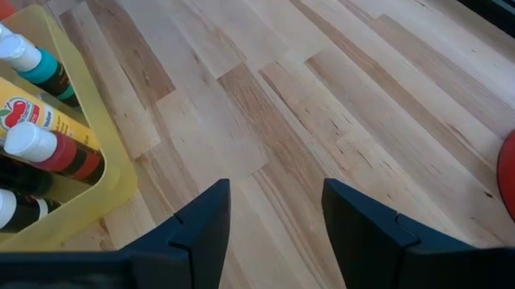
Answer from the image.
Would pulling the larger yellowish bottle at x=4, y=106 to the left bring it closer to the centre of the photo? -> no
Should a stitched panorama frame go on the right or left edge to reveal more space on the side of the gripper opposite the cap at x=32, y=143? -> right
